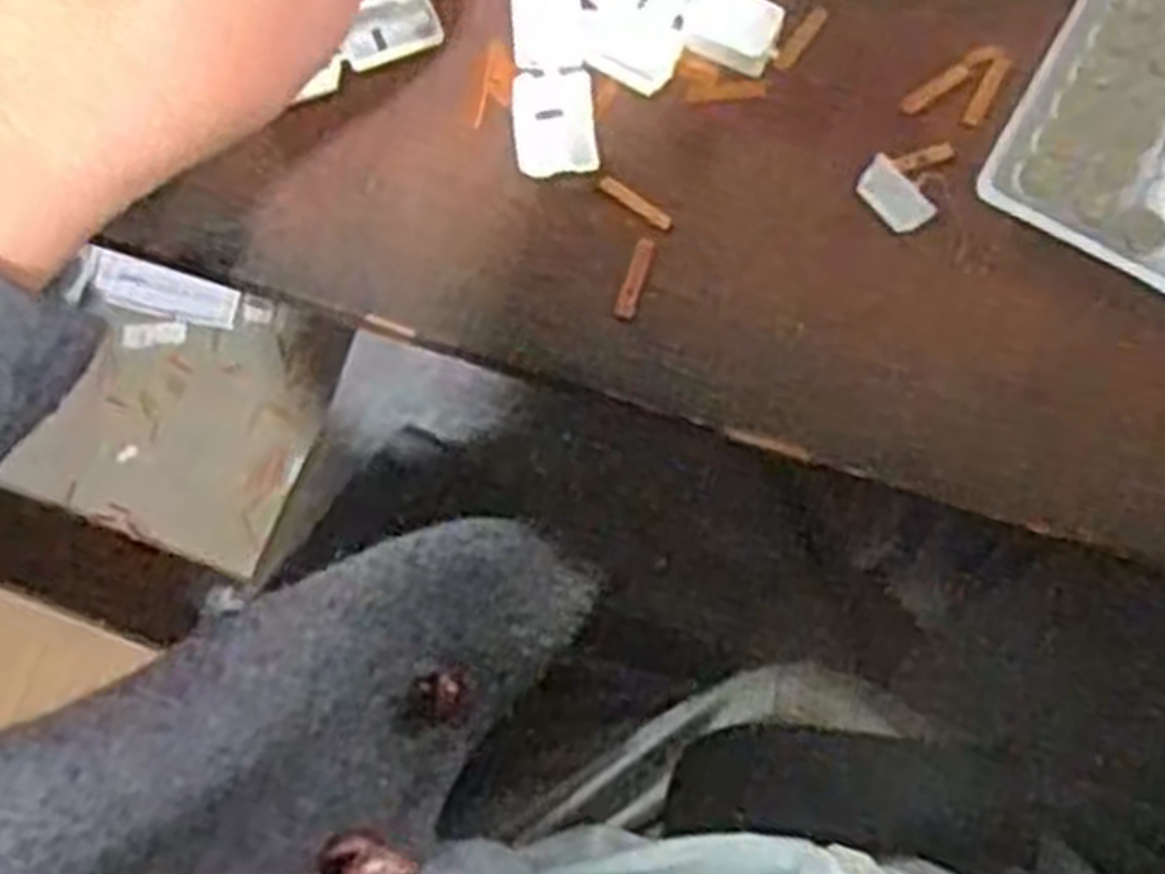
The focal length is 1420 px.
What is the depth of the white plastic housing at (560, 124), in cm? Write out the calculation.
Opposite edges: (554, 69), (554, 179)
Real size ≈ 3.0 cm
Apparent size = 179 - 69 = 110 px
Depth = focal length · real size / apparent size = 1420 · 3.0 / 110 = 38.7 cm
